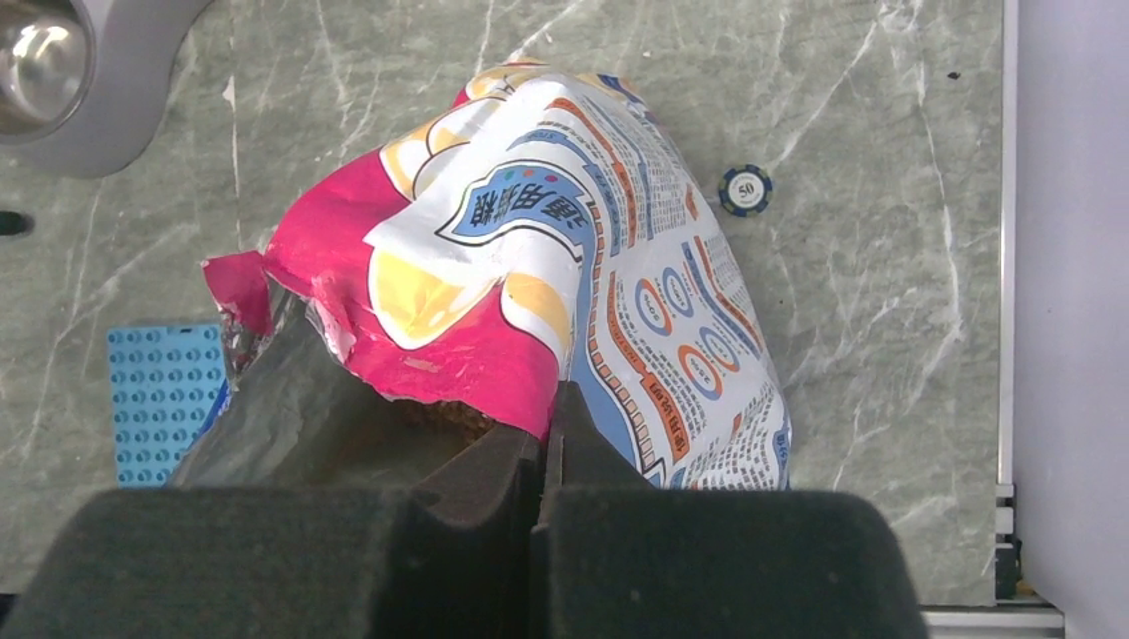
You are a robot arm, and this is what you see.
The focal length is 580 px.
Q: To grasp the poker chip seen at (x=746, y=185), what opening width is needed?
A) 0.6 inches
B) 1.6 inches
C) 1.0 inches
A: B) 1.6 inches
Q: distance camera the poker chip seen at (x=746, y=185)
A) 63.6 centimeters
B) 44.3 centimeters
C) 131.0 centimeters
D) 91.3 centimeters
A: B) 44.3 centimeters
